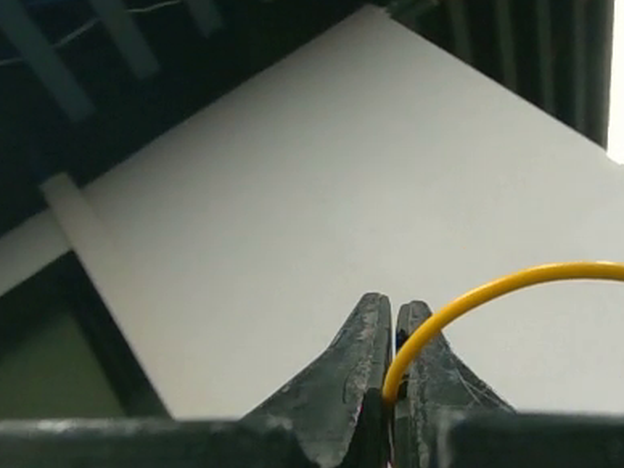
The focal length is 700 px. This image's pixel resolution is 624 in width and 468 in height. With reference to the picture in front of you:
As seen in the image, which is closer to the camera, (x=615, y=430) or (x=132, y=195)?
(x=615, y=430)

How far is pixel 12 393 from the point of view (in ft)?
3.398

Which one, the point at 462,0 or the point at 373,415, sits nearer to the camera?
the point at 373,415

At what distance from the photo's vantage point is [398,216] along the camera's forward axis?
3.412ft

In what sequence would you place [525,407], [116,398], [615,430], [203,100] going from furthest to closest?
1. [203,100]
2. [116,398]
3. [525,407]
4. [615,430]

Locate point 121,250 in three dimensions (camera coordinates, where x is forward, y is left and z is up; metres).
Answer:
(1.117, 0.289, -0.025)

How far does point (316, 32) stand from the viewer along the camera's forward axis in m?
1.278

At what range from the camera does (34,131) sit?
1135 millimetres

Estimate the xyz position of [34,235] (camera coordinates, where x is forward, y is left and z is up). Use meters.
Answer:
(1.155, 0.431, -0.002)

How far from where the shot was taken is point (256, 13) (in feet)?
3.938

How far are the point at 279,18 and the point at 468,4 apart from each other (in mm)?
400

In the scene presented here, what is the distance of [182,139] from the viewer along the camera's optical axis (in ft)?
4.006

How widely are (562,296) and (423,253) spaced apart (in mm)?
213

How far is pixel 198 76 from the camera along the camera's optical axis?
121.3 centimetres

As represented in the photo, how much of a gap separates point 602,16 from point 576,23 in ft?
0.297

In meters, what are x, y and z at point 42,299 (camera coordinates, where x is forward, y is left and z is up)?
(1.095, 0.397, -0.098)

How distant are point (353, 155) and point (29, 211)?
1.770 feet

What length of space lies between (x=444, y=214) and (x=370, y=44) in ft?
1.285

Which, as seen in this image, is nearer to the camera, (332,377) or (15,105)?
(332,377)

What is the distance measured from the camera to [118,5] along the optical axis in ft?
3.567

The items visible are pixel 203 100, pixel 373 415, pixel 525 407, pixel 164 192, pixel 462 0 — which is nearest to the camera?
pixel 373 415

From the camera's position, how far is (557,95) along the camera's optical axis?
5.438ft

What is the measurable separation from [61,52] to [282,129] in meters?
0.351
